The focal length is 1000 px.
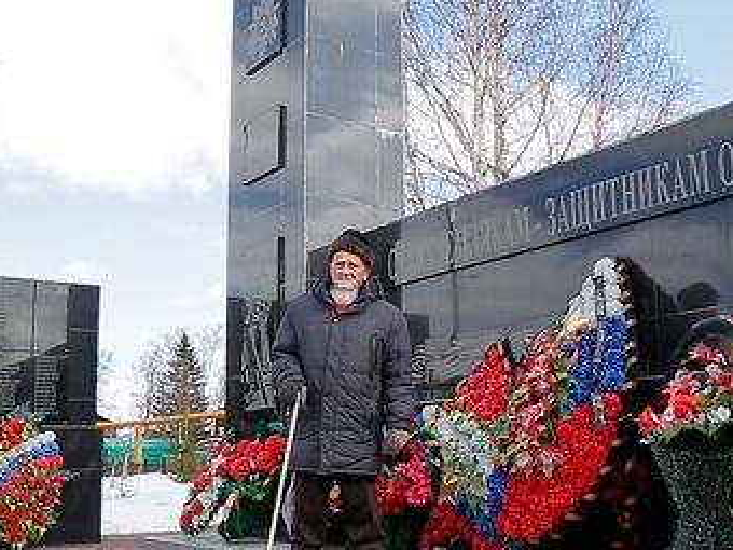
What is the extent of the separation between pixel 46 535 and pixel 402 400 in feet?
19.4

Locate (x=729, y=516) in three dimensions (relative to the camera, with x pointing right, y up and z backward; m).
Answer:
(1.48, -0.99, -3.92)

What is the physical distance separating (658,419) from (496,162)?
1236cm

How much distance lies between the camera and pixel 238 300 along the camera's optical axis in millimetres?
9775

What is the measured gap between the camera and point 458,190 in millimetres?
16727

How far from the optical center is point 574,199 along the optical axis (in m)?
5.75

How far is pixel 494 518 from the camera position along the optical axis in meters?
4.93

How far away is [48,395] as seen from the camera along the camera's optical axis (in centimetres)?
1012

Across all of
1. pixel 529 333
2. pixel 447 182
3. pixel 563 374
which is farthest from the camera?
pixel 447 182

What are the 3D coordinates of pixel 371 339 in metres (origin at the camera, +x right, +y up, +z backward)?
(0.03, -0.32, -4.95)

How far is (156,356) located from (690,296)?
58.3 metres

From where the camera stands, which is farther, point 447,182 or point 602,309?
point 447,182

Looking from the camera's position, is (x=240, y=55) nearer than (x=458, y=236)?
No

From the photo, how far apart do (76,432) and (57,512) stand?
0.78 meters

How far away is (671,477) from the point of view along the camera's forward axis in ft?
13.3

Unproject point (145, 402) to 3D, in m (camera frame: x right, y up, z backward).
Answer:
(-12.65, -7.38, -59.53)

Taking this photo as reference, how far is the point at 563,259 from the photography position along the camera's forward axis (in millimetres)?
5811

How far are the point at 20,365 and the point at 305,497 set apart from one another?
5969 mm

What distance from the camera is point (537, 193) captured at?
607 centimetres

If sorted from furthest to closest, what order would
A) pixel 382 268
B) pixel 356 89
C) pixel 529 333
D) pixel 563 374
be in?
pixel 356 89 → pixel 382 268 → pixel 529 333 → pixel 563 374

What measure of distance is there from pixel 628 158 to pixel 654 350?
42.6 inches

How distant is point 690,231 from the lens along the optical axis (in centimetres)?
494

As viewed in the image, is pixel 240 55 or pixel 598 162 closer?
pixel 598 162
